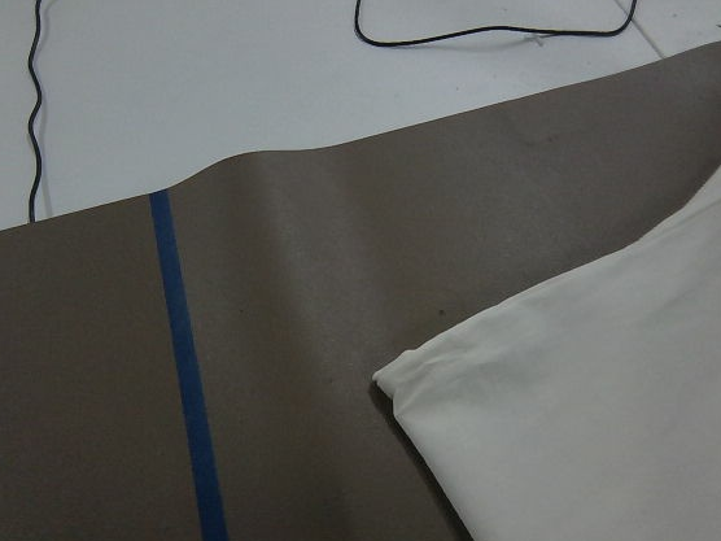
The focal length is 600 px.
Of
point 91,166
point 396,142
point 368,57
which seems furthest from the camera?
point 368,57

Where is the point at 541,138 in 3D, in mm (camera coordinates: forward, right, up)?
(339, 101, 74)

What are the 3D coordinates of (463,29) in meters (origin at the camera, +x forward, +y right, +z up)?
(0.545, 0.092, 0.216)

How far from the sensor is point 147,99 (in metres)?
0.516

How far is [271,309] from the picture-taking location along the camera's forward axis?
292 mm

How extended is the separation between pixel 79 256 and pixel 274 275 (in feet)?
0.340

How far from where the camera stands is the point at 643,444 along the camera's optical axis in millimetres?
252

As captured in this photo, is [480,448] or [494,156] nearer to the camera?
[480,448]

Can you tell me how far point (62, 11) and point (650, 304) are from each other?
58.1cm

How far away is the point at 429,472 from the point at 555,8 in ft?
1.528

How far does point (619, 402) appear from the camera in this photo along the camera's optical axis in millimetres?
263

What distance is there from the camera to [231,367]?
27.7cm

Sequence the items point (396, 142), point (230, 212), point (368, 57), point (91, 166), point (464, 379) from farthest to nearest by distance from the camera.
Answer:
point (368, 57) > point (91, 166) > point (396, 142) > point (230, 212) > point (464, 379)

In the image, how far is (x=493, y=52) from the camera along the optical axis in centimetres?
52.7

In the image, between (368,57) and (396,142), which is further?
(368,57)

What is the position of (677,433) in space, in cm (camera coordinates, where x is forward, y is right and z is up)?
(25.3, 13.3, -6.9)

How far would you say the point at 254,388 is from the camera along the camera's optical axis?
27.2cm

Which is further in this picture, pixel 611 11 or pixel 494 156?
pixel 611 11

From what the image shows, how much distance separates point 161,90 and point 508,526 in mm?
446

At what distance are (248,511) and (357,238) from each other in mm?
140

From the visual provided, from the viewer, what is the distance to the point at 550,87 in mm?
503

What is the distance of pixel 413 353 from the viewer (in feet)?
0.865

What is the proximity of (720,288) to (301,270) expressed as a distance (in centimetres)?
20.2
